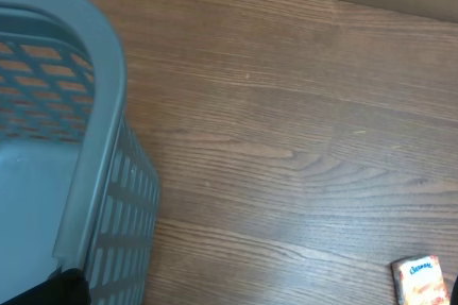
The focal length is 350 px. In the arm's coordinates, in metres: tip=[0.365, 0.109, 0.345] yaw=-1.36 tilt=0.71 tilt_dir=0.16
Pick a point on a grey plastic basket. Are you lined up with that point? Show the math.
Grey plastic basket: pixel (43, 183)
Where the gripper would land if it went straight down: (251, 265)
Offset right in the image ≈ -0.261 m
Offset up in the image ≈ 0.095 m
Image right, in the arm's axes = (cos(yaw), sin(yaw)) = (cos(-1.36), sin(-1.36)) = (0.209, -0.978)
Image up, in the arm's axes = (-sin(yaw), cos(yaw)) = (0.978, 0.209)
Move = offset right × image right + offset up × image up = -0.261 × (0.209, -0.978) + 0.095 × (0.978, 0.209) = (0.038, 0.275) m
Target = tip + move = (0.365, 0.109) + (0.038, 0.275) = (0.403, 0.384) m
Length of the move = √(0.038² + 0.275²) = 0.278 m
Lined up (within 0.02 m)? 0.278 ≥ 0.02, so no
